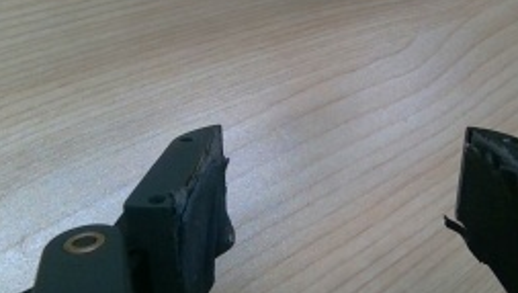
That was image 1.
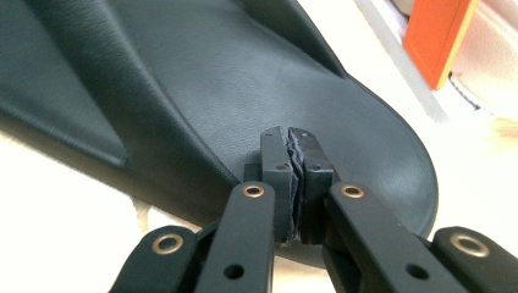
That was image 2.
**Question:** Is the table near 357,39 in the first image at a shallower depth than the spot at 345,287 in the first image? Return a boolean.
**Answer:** False

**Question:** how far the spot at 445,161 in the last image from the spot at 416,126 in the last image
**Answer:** 2.8 cm

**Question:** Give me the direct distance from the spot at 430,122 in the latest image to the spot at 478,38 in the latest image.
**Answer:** 5.3 cm

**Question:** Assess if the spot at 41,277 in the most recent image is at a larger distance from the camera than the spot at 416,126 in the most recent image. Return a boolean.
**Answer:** False

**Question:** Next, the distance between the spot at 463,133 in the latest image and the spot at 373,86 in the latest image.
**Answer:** 7.0 cm

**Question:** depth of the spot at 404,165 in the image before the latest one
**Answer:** 16.2 cm

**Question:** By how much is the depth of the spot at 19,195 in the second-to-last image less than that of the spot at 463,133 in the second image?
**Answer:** 4.5 cm

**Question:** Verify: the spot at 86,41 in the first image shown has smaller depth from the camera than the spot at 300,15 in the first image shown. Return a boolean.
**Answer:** True

